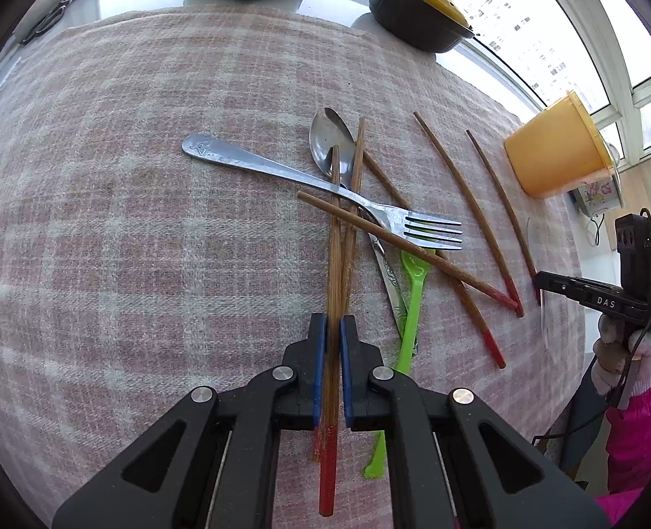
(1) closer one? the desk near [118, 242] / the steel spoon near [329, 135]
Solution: the desk
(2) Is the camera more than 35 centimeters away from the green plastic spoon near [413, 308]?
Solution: no
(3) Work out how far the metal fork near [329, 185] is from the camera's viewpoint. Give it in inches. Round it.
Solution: roughly 6 inches
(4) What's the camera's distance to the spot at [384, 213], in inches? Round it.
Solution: roughly 6 inches
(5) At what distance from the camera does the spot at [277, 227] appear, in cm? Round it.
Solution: roughly 14 centimeters
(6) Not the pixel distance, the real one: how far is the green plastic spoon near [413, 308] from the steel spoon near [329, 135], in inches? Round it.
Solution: roughly 5 inches
